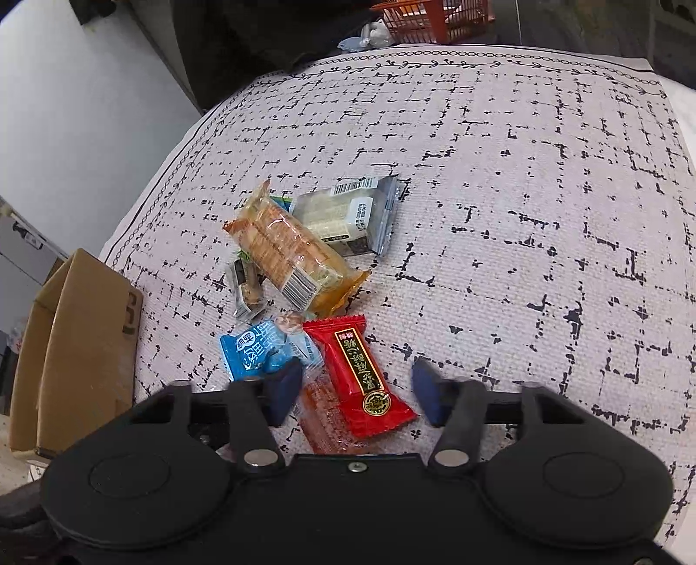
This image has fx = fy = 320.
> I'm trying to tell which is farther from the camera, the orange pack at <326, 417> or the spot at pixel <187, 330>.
spot at pixel <187, 330>
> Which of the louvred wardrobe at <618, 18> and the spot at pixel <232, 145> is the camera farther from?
not in this picture
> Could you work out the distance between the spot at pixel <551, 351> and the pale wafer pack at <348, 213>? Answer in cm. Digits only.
13.7
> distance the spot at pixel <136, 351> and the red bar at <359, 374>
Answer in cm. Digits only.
24.9
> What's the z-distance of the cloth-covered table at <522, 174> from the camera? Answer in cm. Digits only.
18.9
